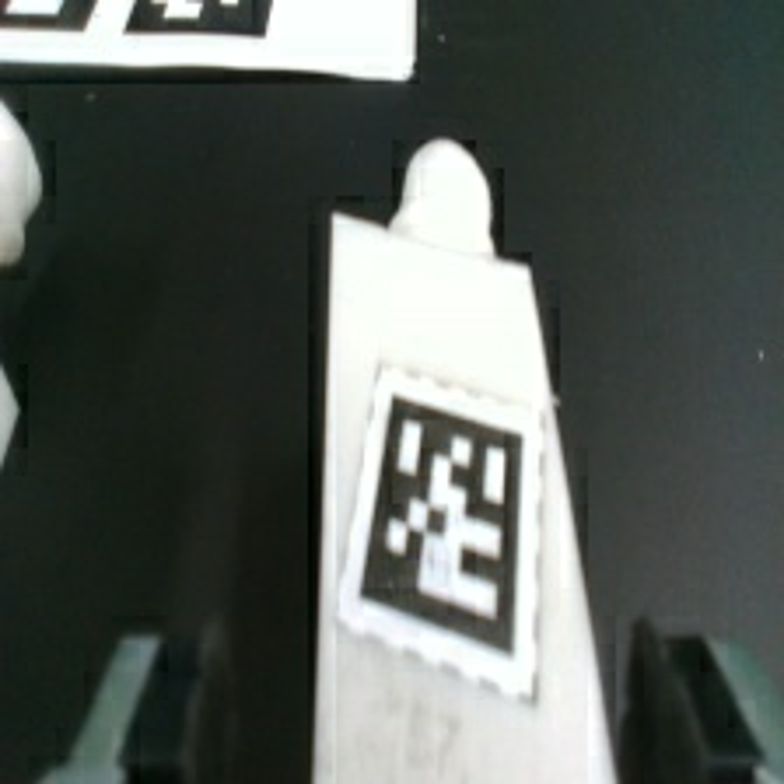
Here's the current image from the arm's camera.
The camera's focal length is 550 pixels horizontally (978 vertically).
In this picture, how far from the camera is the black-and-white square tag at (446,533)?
0.07 metres
